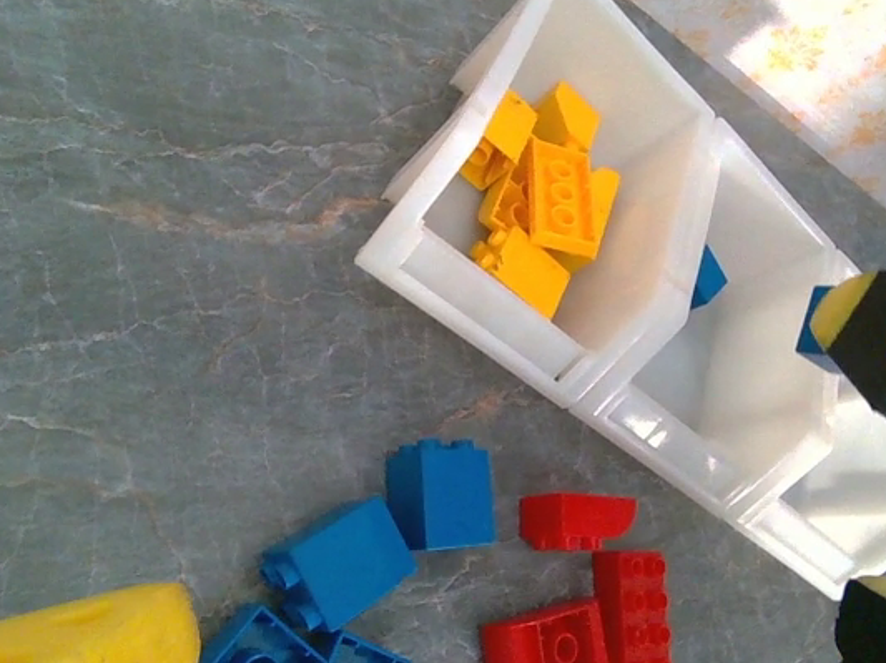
fingers to the blue legos at <338, 562> how far
About 14.6 centimetres.
